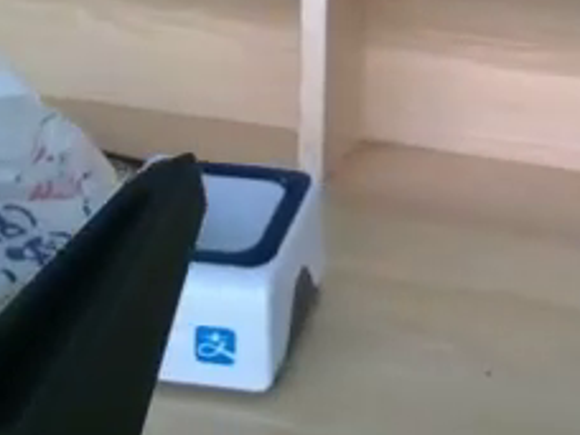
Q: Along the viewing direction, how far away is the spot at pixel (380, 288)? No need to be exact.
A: Around 0.49 meters.
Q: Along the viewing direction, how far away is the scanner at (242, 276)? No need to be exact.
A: Around 0.37 meters.
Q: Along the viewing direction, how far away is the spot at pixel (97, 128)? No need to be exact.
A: Around 0.73 meters.
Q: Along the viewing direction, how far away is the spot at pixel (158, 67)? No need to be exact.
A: Around 0.74 meters.
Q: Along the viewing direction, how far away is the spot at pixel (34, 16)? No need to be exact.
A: Around 0.76 meters.
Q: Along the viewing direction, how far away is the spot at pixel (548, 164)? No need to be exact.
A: Around 0.63 meters.
